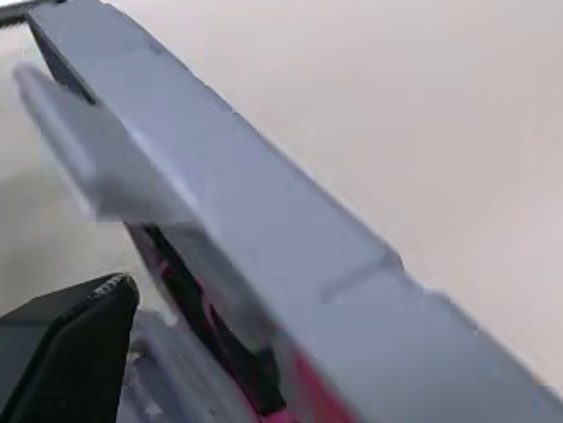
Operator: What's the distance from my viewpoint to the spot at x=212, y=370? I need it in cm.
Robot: approximately 23.7 cm
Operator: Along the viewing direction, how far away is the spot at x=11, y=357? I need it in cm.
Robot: approximately 6.9 cm
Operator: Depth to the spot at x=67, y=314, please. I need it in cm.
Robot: approximately 7.8 cm
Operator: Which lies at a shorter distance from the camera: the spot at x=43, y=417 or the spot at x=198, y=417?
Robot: the spot at x=43, y=417
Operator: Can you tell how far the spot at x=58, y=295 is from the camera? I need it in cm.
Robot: approximately 8.7 cm
